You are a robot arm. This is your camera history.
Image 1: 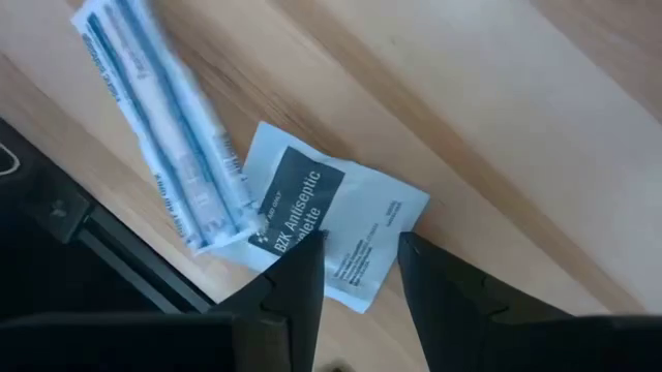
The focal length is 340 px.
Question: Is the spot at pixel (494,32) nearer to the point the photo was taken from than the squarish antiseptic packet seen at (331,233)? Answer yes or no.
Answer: Yes

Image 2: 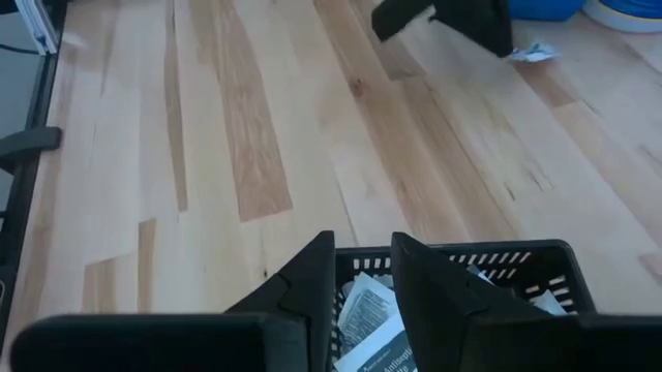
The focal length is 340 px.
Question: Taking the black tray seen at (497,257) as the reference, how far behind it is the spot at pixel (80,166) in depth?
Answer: My estimate is 11.0 centimetres.

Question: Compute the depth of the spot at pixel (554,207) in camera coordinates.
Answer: Around 27.0 centimetres.

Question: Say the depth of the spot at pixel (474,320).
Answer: That's 5.7 centimetres.

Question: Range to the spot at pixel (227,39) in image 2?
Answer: Close to 40.0 centimetres.

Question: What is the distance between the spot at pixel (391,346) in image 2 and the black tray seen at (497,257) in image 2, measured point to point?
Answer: ~8.7 centimetres

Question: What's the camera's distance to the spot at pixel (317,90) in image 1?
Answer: I'd estimate 9.4 centimetres.

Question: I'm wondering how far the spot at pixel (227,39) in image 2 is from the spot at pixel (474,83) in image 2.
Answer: The distance is about 28.6 centimetres.

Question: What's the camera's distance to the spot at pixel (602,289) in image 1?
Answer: 9.6 centimetres or so.

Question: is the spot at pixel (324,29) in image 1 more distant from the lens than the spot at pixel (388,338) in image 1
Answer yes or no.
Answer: No

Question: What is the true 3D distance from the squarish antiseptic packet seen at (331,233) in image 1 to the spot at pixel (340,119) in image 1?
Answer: About 3.5 centimetres.

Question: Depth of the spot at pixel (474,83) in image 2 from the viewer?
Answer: Maybe 34.0 centimetres.

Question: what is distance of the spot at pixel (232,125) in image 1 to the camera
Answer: Close to 10.1 centimetres.

